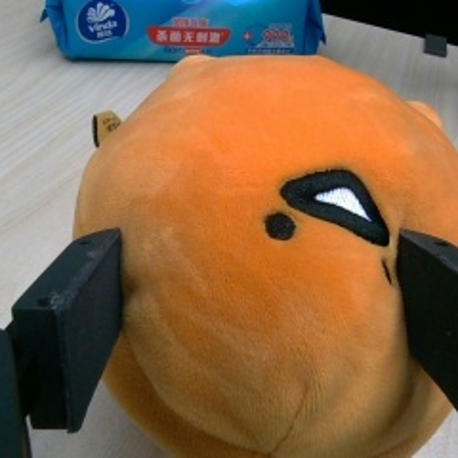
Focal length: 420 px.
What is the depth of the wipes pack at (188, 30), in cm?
31.7
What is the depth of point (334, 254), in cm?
7.9
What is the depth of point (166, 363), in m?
0.080
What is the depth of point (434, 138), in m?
0.096
